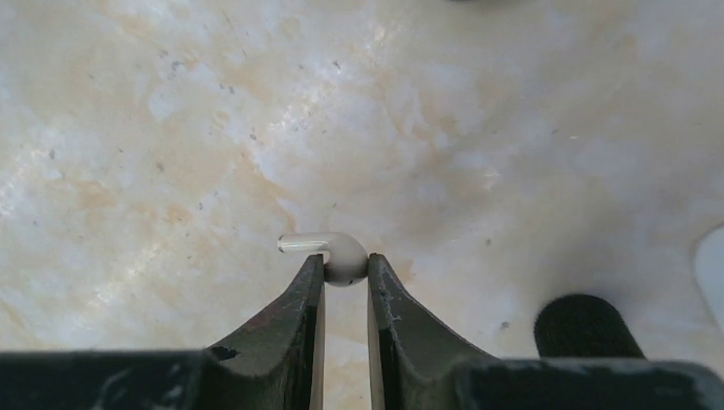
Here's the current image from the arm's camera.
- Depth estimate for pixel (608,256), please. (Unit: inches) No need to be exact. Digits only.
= 8
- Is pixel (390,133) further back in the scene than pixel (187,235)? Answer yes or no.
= no
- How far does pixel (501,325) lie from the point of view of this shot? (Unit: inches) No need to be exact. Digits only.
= 8
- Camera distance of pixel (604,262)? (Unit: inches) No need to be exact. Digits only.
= 8
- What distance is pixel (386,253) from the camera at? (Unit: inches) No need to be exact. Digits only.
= 8
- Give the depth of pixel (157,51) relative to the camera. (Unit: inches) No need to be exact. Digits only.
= 8
